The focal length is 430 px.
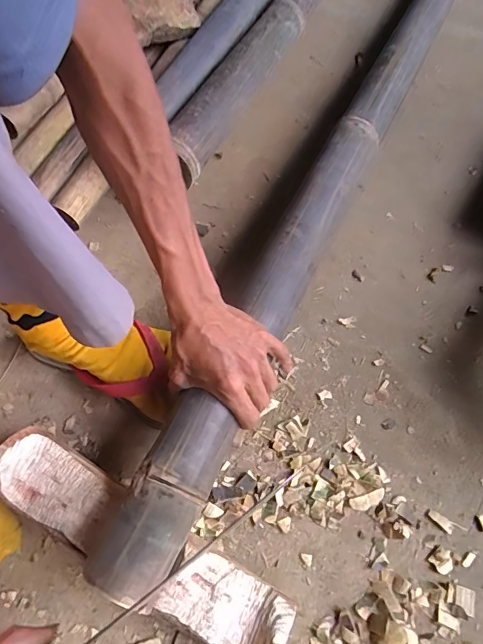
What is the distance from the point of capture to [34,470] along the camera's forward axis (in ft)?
1.351

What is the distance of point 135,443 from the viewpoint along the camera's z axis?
0.474 metres

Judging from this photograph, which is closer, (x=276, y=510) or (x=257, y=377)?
(x=257, y=377)

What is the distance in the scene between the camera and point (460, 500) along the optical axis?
43.1 cm

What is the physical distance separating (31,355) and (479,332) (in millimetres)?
534

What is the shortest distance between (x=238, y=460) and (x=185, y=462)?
116 mm

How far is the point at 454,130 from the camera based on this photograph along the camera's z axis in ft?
2.096

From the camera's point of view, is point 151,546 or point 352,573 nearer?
point 151,546

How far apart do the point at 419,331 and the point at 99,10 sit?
1.421 ft

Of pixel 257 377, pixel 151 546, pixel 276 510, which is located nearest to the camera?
pixel 151 546

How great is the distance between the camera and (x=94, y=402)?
1.622 feet

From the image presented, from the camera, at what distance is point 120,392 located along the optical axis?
0.461 meters

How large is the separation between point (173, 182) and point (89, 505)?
295 millimetres

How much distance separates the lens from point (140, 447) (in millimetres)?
473

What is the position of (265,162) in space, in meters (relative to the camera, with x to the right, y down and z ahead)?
(0.036, -0.235, 0.645)

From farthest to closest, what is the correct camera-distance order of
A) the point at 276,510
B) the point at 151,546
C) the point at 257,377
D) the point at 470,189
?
the point at 470,189 → the point at 276,510 → the point at 257,377 → the point at 151,546

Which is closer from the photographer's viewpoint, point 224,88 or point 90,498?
point 90,498

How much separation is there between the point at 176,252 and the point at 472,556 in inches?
15.86

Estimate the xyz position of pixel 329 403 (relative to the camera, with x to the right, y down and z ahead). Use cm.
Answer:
(10.1, 9.4, 48.2)

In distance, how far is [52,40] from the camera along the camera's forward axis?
0.819ft

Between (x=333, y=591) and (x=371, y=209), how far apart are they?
1.515 ft

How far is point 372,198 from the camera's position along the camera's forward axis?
592 mm

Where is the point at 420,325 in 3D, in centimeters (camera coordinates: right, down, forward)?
(21.5, 0.5, 51.1)
